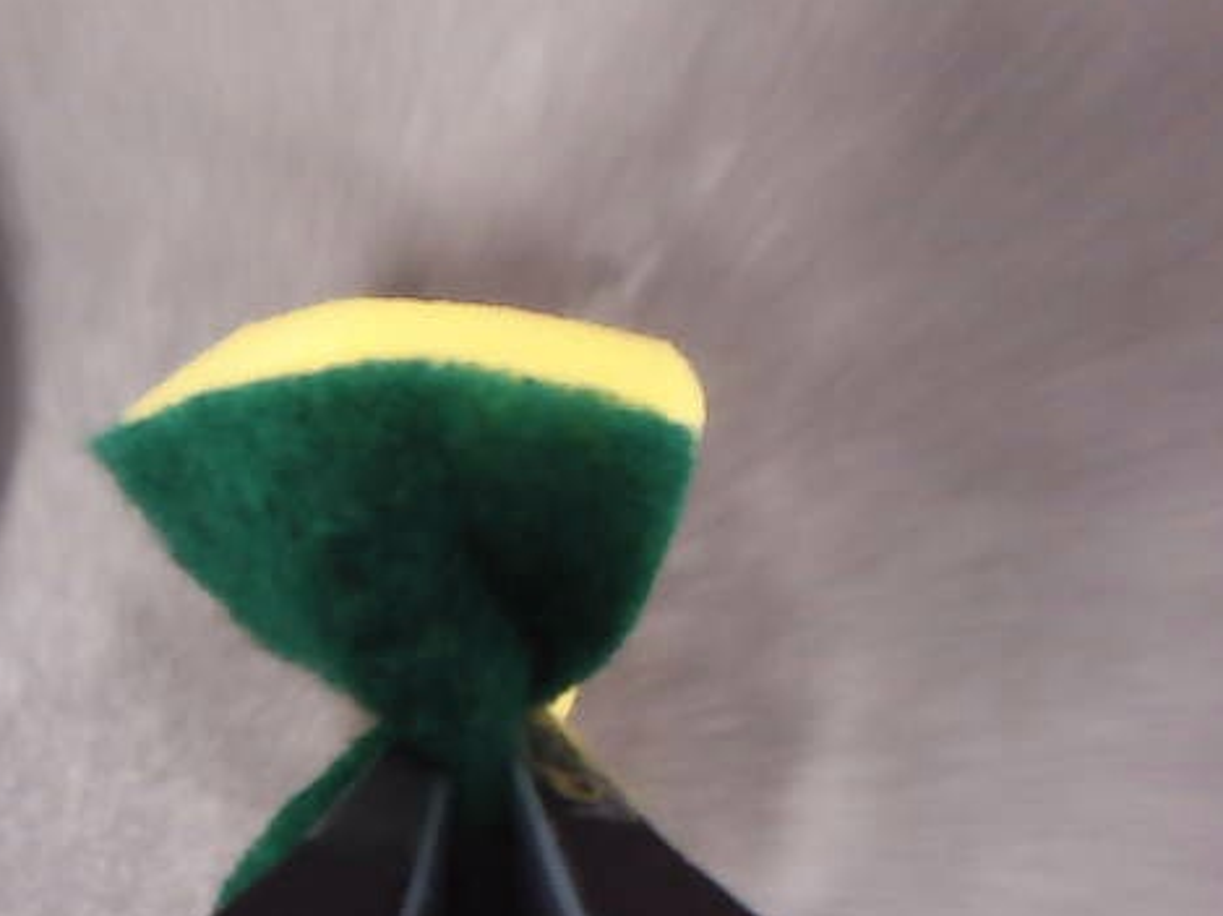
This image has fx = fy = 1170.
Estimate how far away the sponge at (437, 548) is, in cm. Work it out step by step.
Physical size ~ 5.7 cm
Endpoints: (230, 612), (689, 472)
Size in the image = sqrt((689 - 230)**2 + (612 - 472)**2) = 480 px
Distance = focal length * physical size / size in the image = 1170 * 5.7 / 480 = 13.9 cm
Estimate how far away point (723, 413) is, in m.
0.181
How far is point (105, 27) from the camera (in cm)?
18.3
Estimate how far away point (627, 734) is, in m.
0.181
